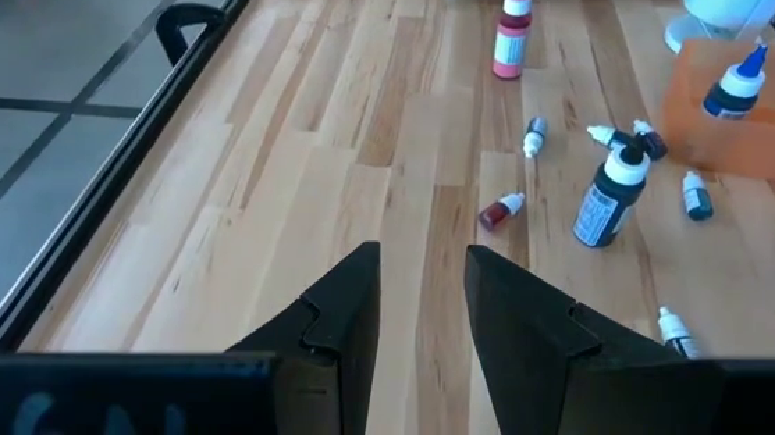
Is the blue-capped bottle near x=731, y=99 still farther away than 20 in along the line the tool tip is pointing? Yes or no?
No.
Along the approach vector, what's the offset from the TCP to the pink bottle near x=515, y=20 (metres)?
0.410 m.
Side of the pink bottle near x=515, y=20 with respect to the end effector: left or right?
Right.
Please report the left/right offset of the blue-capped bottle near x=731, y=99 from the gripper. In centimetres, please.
Right: 27.3 cm.
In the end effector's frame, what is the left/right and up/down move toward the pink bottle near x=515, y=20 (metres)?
Right: 0.121 m, up: 0.062 m.
